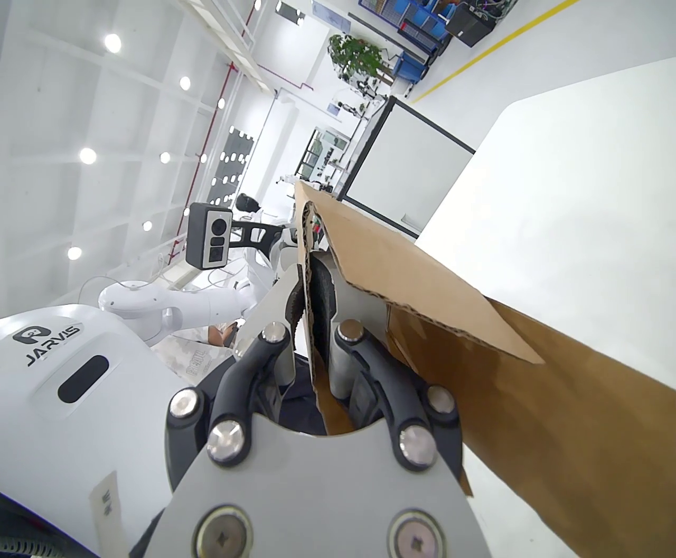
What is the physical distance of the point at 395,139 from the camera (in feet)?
2.965

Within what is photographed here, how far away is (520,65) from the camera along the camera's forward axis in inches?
71.32

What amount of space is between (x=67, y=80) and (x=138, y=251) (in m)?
3.175

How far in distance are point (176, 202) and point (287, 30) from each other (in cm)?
462.4

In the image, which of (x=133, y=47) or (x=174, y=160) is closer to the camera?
(x=133, y=47)

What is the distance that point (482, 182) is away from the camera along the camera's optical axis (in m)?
0.553

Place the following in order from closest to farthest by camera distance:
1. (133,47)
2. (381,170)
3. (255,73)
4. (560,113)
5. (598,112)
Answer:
(598,112) < (560,113) < (381,170) < (133,47) < (255,73)

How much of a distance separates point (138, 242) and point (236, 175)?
2741mm

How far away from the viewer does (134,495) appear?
0.846ft

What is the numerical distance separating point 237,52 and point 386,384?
6800 mm

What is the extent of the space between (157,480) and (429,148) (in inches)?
42.84

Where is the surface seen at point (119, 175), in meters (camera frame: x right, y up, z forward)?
(-3.422, 1.564, 3.960)

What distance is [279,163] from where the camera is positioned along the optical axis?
21.040ft

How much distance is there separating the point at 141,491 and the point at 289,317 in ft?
1.117

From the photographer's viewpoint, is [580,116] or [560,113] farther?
[560,113]

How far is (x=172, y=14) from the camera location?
357.8cm

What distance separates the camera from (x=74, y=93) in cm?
283.2

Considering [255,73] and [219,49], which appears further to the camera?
[255,73]

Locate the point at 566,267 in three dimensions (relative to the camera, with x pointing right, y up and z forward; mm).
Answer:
(298, 5, 304)

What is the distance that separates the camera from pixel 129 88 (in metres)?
3.511

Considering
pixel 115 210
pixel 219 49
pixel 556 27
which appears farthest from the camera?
pixel 219 49

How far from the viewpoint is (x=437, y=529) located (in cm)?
4.4

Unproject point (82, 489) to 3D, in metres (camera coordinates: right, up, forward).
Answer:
(-0.252, -0.220, 0.230)
